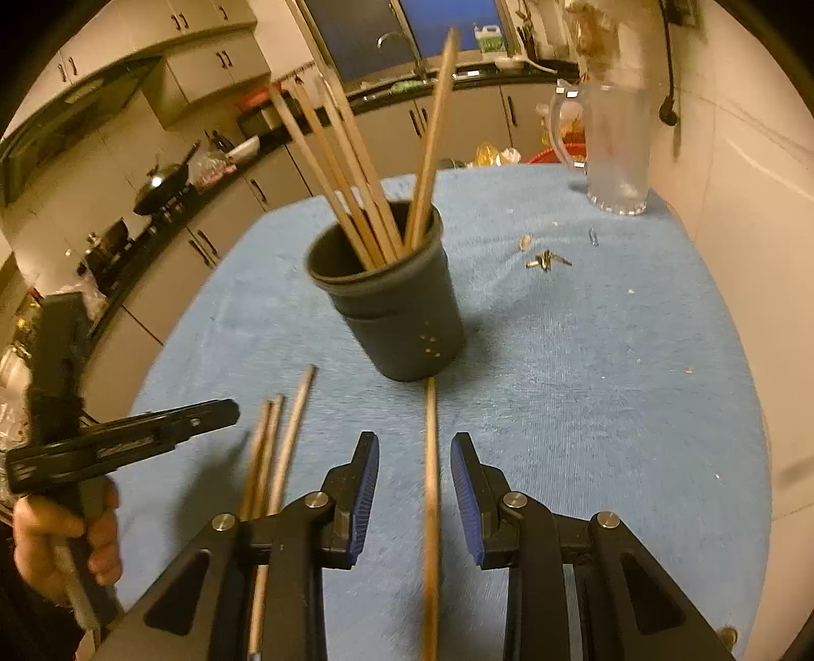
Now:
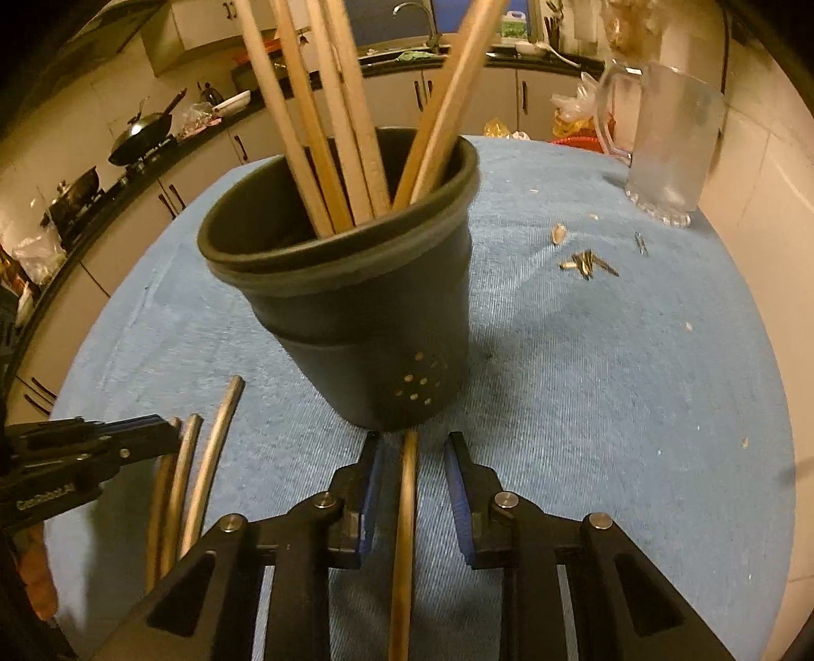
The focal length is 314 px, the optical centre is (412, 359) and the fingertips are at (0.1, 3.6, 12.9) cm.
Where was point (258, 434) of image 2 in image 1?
[330, 397]
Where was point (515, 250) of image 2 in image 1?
[493, 259]
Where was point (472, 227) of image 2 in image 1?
[461, 249]
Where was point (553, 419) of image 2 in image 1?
[521, 362]
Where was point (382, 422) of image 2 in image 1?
[412, 373]
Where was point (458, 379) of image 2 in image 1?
[455, 342]
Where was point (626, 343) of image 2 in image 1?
[575, 311]
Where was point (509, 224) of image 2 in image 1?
[489, 241]
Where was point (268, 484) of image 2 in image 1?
[340, 427]
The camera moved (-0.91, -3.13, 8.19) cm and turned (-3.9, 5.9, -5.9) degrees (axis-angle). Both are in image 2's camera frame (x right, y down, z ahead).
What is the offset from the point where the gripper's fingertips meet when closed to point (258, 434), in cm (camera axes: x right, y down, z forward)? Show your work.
In image 1: (330, 397)
Lens distortion: too large to triangulate
Depth by eye: about 13.9 cm
Right of the camera: about -7.6 cm
Down from the camera: about 3.7 cm
From the fingertips = (right, down, depth) - fingertips = (-7.6, 3.7, 13.9) - (0.1, 3.6, 12.9) = (-7.7, 0.1, 1.0) cm
Between the fingers? no
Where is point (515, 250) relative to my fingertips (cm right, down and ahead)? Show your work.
In image 1: (493, 259)
Lens distortion: small
Without the rotation = (493, 259) rotated by (3.9, -5.9, 5.9) degrees = (472, 245)
Parallax in x = 472 - 515 = -43 px
Pixels from centre = 472 - 412 = 60 px
Depth = (focal length * move right - pixels from centre * move ahead) / parallax = (314 * (-0.91) - 60 * 8.19) / (-43) = (-285.74 - 491.4) / (-43) = -777.14 / (-43) = 18.1 cm
Right of the camera: about 6.5 cm
Down from the camera: about -6.8 cm
From the fingertips = (right, down, depth) - fingertips = (6.5, -6.8, 18.1) - (0.1, 3.6, 12.9) = (6.4, -10.4, 5.2) cm
Between the fingers? no
